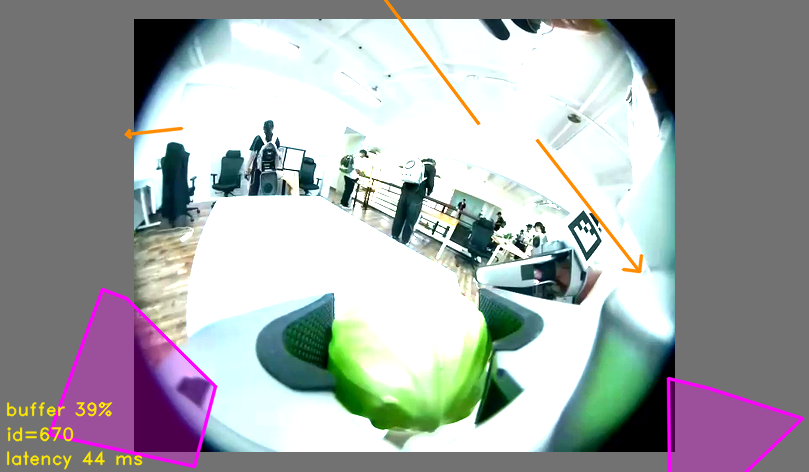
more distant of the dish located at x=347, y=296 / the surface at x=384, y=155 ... the surface at x=384, y=155
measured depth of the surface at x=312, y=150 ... 272 cm
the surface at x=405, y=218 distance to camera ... 233 cm
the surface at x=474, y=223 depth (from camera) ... 265 cm
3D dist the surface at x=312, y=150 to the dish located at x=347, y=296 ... 425 cm
